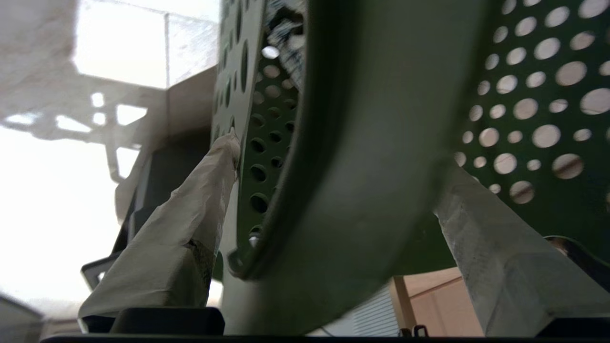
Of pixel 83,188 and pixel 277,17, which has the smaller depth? Pixel 277,17
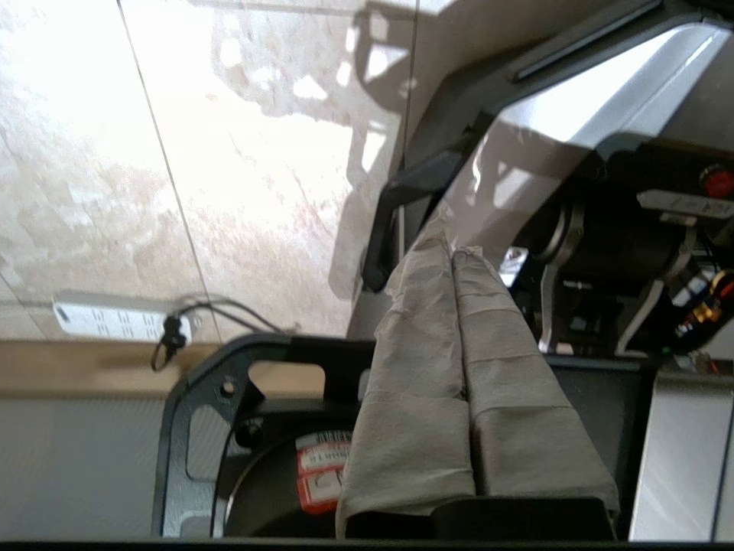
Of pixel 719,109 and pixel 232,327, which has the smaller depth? Pixel 719,109
